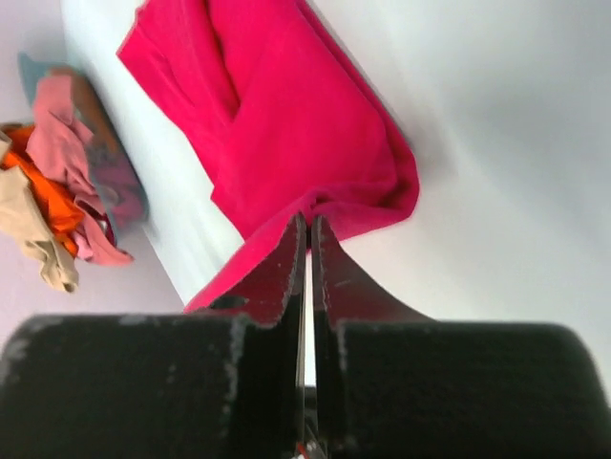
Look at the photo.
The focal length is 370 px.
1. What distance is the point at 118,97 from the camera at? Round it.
55 centimetres.
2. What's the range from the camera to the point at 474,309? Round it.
22 centimetres.
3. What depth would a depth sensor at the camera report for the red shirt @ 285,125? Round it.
29 centimetres.
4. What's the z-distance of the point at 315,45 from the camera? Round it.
24 centimetres.
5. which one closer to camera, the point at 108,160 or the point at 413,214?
The point at 413,214.
